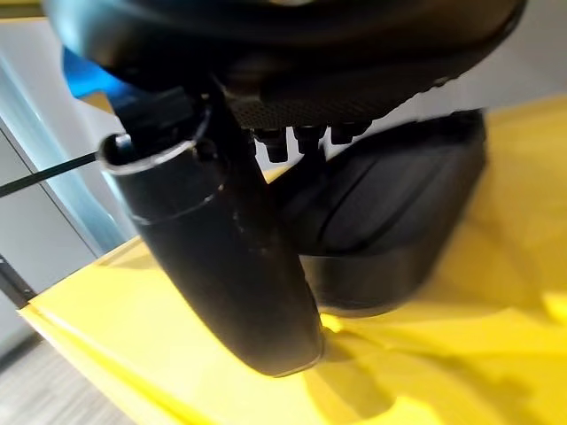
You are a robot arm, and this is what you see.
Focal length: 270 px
what is distance of the surface at (243, 105) to the camera
Round it.
Answer:
6 centimetres
Given the surface at (268, 334) and the surface at (431, 193), return the one farther from the camera.
Answer:
the surface at (431, 193)
camera to the surface at (197, 308) distance pls
Round it.
Answer:
7 centimetres
Guess how far the surface at (323, 265) is from the lens. Round it.
Answer:
11 centimetres
The surface at (268, 334) is how far from the surface at (323, 265)? Round it.
Answer:
5 centimetres
For the log: distance between the surface at (311, 358) and the surface at (526, 306)? Round it.
Answer:
13 centimetres
